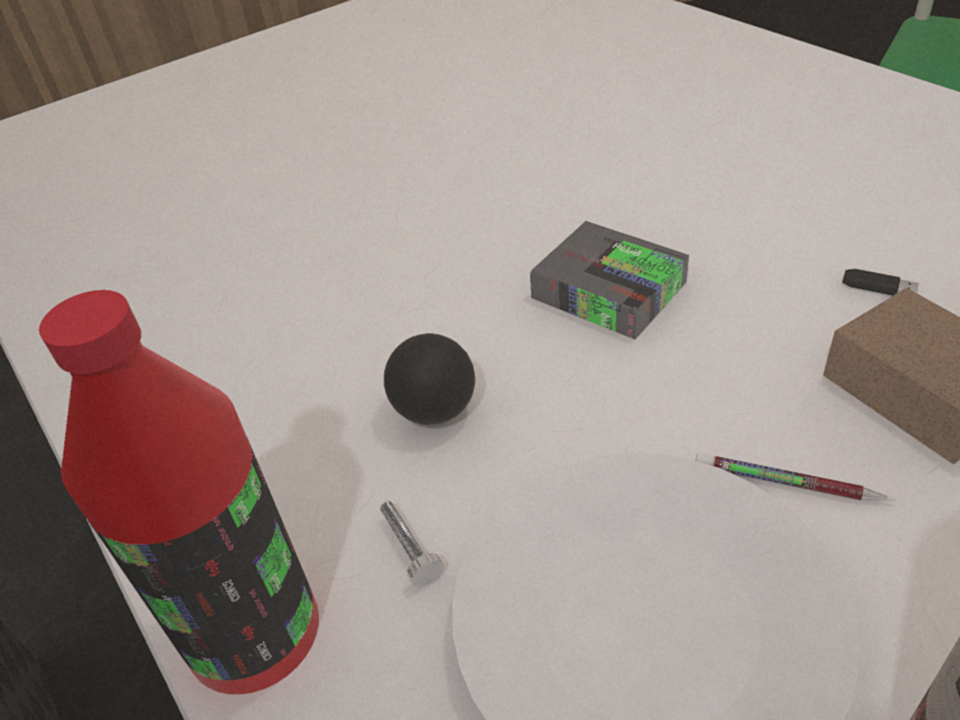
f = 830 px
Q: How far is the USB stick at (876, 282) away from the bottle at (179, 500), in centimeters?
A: 47.8 cm
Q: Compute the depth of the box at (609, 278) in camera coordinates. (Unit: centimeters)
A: 57.6 cm
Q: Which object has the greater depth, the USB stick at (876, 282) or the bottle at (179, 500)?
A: the USB stick
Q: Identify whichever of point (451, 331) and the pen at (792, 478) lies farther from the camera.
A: point (451, 331)
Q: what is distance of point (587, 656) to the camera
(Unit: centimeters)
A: 40.0 cm
